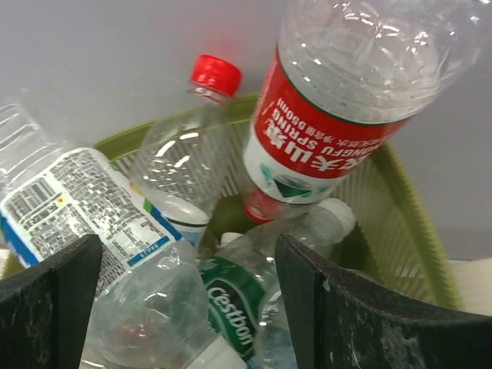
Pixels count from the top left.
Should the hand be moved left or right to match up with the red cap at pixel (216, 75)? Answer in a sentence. The red cap at pixel (216, 75) is positioned to the gripper's right.
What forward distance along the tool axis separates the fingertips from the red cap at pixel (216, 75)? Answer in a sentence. The axial distance from the jaws to the red cap at pixel (216, 75) is 0.106 m.
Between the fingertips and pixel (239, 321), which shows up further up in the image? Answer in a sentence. In the image, the fingertips appear further up.
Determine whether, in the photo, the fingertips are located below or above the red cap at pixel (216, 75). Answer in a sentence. In the photo, the fingertips are below the red cap at pixel (216, 75).
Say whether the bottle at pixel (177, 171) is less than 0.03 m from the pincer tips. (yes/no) No.
